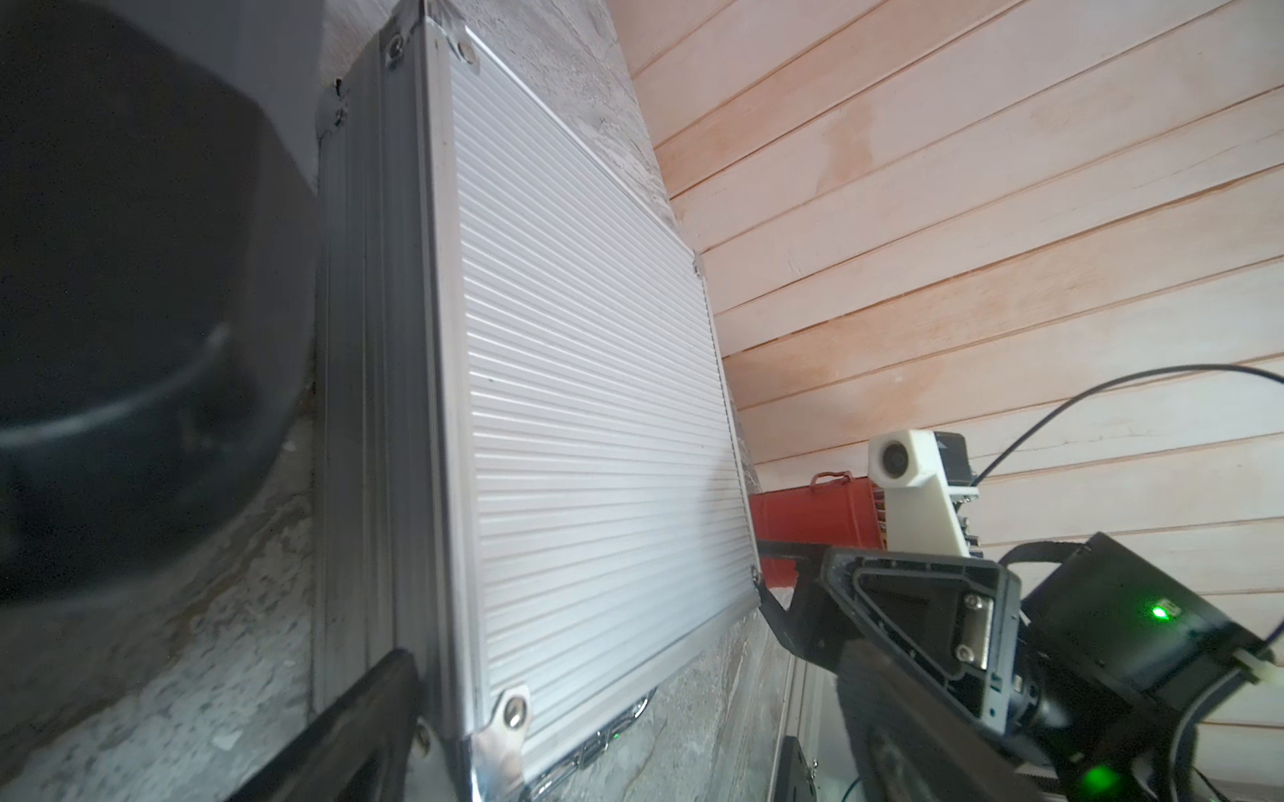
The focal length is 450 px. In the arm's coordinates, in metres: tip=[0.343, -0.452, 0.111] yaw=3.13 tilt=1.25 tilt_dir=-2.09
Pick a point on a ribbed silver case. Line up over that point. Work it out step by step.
Ribbed silver case: pixel (537, 539)
Spot straight below the gripper: (534, 667)
Error right in the picture ≈ -0.005 m
Error up in the picture ≈ 0.027 m
Picture right, in the arm's axes = (cos(yaw), sin(yaw)) = (cos(3.13), sin(3.13)) = (-1.000, 0.012)
Picture up, in the arm's axes = (-sin(yaw), cos(yaw)) = (-0.012, -1.000)
Move = error right × picture right + error up × picture up = -0.005 × (-1.000, 0.012) + 0.027 × (-0.012, -1.000) = (0.005, -0.027) m
New position = tip + move = (0.343, -0.452) + (0.005, -0.027) = (0.348, -0.479) m
Distance to move = √(0.005² + (-0.027)²) = 0.027 m
Lined up to begin with (within 0.02 m)? 0.027 ≥ 0.02, so no
